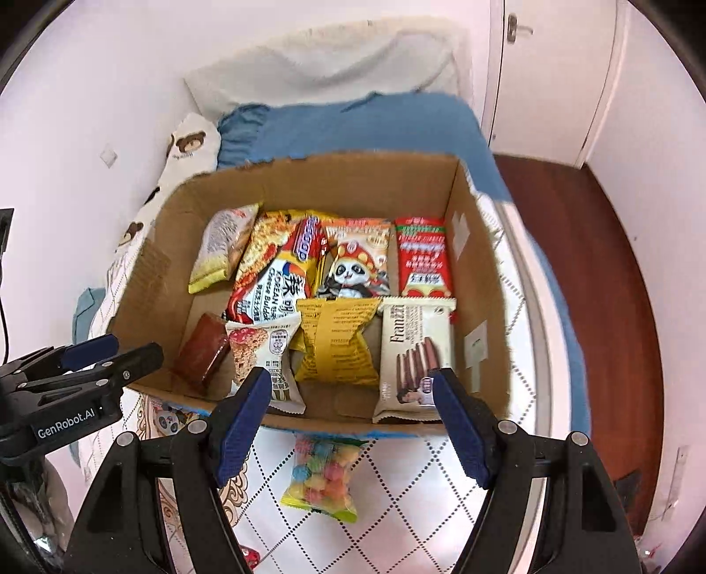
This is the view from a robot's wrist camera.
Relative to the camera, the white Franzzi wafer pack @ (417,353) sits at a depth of 0.23 m.
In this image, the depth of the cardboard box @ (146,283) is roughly 0.24 m.
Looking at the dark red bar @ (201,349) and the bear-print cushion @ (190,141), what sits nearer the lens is the dark red bar.
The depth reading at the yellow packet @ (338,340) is 0.23 m.
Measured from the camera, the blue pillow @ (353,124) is 1.04 m away.
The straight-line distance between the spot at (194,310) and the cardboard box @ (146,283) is 0.08 m.
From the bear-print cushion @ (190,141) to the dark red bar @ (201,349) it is 1.31 m.
